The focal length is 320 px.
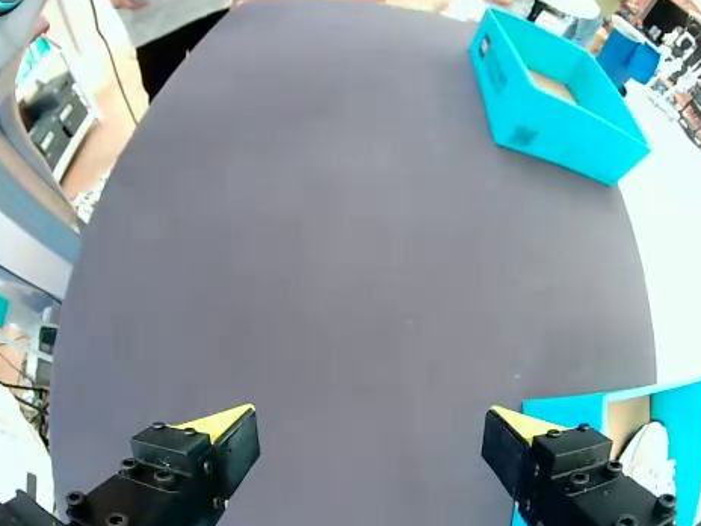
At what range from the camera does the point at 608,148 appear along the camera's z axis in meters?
0.41

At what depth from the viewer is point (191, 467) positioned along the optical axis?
0.198 ft

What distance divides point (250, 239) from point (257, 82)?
33.6 cm

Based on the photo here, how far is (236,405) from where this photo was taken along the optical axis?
0.30 m

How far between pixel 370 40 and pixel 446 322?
2.068 feet

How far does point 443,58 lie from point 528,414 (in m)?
0.70

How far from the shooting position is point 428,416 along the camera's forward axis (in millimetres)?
311

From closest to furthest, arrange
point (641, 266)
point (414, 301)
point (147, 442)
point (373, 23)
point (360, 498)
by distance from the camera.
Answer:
point (147, 442), point (360, 498), point (414, 301), point (641, 266), point (373, 23)

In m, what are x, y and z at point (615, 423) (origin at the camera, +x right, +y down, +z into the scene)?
(0.392, 0.228, 0.302)

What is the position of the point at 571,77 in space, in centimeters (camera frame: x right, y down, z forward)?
(57.0, -52.0, 59.1)

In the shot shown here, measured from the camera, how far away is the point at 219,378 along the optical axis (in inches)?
12.32

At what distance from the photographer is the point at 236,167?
0.42m

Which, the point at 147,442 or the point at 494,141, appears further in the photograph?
the point at 494,141

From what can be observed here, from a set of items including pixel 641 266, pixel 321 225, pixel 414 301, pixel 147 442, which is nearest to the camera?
pixel 147 442

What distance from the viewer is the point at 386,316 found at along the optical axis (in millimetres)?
353

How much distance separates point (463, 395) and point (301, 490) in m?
0.21

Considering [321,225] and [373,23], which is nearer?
[321,225]

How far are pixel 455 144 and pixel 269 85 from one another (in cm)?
34.2

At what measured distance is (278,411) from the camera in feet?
1.00

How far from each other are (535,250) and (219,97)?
581 mm

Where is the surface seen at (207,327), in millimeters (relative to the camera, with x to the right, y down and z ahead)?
(-165, 70, 334)

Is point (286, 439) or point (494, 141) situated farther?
point (494, 141)

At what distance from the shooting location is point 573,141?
0.42 meters
